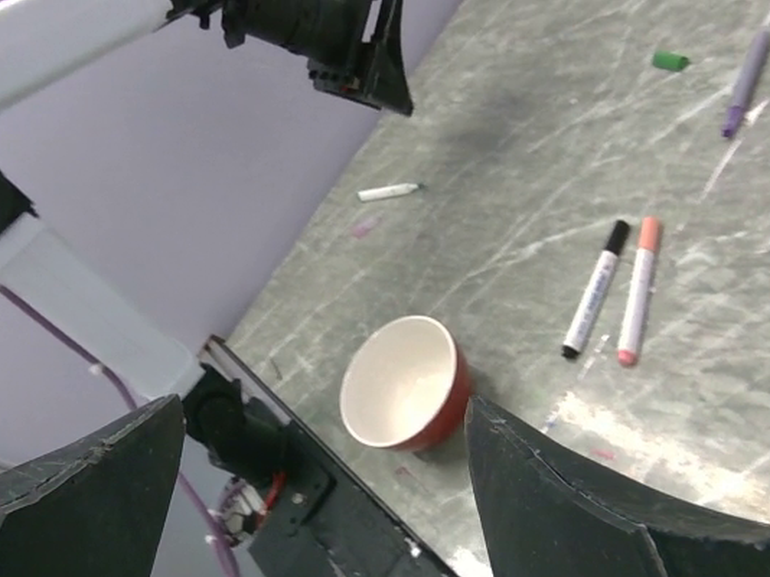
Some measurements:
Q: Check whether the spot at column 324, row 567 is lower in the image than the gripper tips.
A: yes
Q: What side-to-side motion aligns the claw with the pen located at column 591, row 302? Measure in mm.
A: 198 millimeters to the right
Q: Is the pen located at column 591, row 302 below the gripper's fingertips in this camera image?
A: no
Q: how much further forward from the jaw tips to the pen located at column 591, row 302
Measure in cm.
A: 22.4 centimeters
